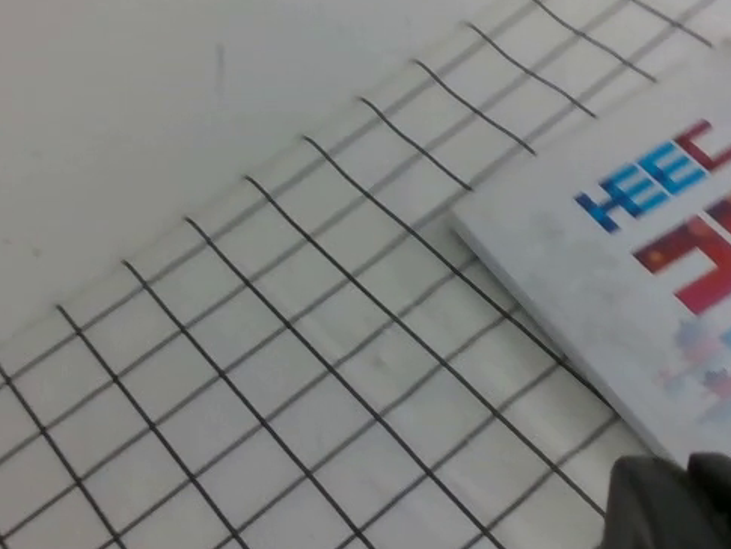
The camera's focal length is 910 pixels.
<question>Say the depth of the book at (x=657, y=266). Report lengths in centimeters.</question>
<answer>55.0 centimeters</answer>
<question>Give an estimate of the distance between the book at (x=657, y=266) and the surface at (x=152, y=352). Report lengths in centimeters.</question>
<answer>30.6 centimeters</answer>
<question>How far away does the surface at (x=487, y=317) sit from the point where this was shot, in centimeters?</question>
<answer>55.3 centimeters</answer>
